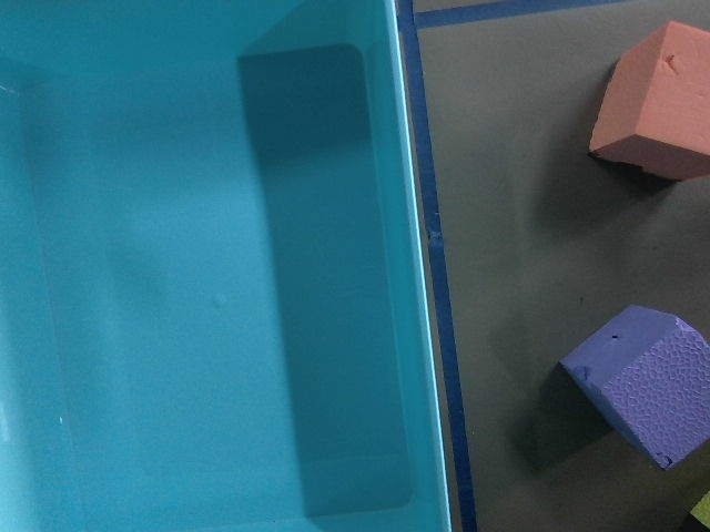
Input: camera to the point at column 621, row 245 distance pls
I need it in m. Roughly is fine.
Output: 0.33
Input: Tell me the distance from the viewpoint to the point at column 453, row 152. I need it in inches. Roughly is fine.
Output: 13
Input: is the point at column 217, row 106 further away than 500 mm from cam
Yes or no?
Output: no
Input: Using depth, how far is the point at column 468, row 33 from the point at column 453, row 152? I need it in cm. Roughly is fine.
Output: 7
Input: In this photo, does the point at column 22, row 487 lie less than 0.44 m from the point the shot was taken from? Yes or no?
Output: yes
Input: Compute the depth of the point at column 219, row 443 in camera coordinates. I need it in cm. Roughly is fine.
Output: 34
